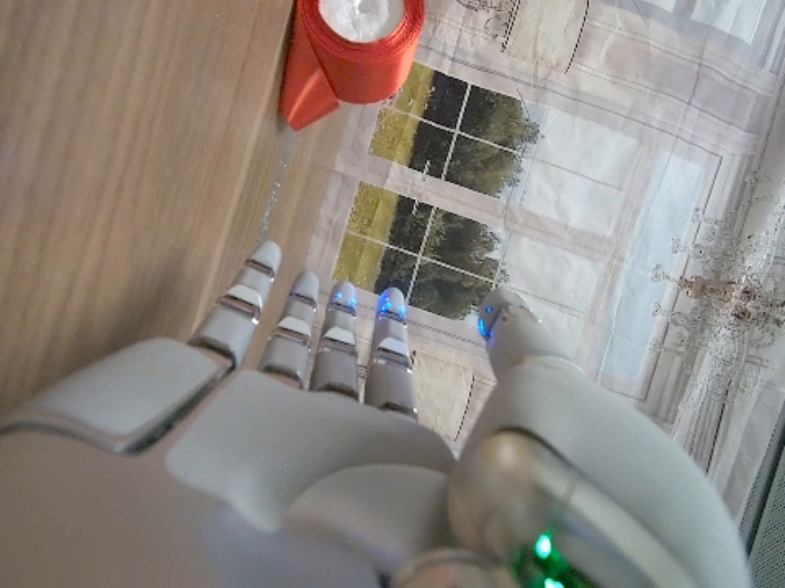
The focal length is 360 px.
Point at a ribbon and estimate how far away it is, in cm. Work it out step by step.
Location: (345, 71)
Edges: (287, 65), (409, 65)
Size in pixels = 409 - 287 = 122 px
Physical size ≈ 8.7 cm
Distance = focal length · physical size / size in pixels = 360 · 8.7 / 122 = 25.7 cm
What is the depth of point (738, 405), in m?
0.61
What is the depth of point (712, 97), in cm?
59.1
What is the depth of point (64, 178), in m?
0.11
